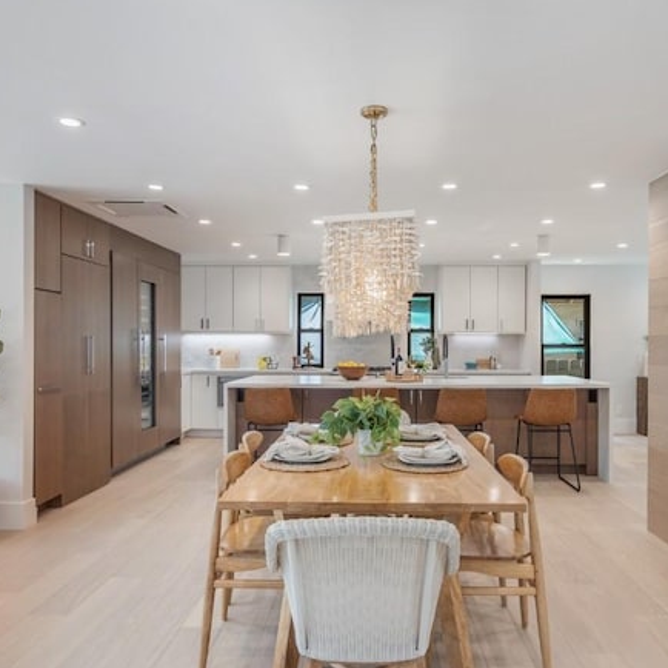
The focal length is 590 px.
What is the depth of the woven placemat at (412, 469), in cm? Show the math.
Edge pixels: (381, 461), (465, 468)
Actual size ≈ 38.4 cm
Size in the image = √((465 - 381)² + (468 - 461)²) = 84 px
Distance from the camera = focal length × actual size / size in the image = 590 × 38.4 / 84 = 269.7 cm
